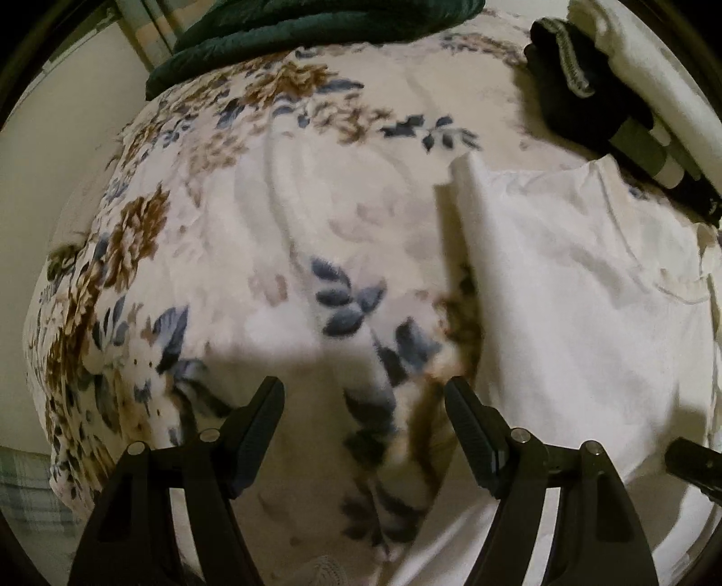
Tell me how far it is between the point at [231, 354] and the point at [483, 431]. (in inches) About 6.0 in
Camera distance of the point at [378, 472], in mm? About 129 mm
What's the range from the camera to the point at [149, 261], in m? About 0.211 m
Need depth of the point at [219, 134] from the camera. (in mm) About 272 mm
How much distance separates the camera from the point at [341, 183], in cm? About 20.0 cm
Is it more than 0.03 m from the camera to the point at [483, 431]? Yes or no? Yes
